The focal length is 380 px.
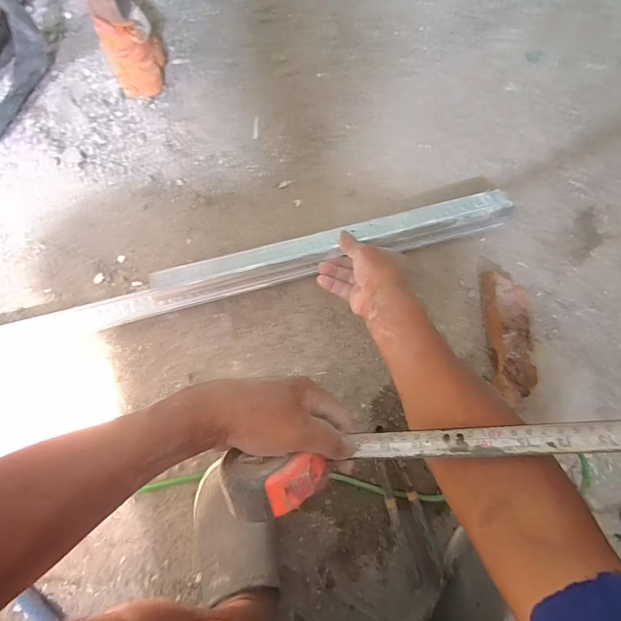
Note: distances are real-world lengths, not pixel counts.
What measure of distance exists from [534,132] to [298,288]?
46.4 centimetres

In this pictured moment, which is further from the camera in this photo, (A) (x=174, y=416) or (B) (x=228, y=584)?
(B) (x=228, y=584)

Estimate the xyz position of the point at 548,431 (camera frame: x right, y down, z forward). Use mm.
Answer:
(172, 88, 272)

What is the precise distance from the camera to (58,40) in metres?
0.50

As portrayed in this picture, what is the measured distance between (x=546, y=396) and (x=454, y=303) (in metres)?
0.19

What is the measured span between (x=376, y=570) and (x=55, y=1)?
35.05 inches

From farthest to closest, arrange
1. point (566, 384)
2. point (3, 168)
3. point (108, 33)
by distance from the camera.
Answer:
point (566, 384)
point (3, 168)
point (108, 33)

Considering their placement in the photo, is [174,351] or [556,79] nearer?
[174,351]

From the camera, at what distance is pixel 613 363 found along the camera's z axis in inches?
23.33

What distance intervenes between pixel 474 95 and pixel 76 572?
88.0 cm

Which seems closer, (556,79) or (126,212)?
(126,212)

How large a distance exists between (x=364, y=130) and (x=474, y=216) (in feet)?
0.67

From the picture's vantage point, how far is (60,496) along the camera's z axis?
0.21 meters

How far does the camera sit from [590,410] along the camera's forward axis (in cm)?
57.2

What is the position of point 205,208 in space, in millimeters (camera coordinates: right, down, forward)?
(-146, -142, 523)

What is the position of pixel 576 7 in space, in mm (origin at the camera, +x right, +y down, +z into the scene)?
(439, -499, 620)

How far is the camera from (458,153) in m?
0.58

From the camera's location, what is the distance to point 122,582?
0.48m

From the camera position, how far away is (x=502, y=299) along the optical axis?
531 mm

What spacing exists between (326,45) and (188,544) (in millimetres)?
725

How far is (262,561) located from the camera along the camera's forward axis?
1.436ft

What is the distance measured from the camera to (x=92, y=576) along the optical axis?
47.6cm

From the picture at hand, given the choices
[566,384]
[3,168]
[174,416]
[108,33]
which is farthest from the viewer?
[566,384]
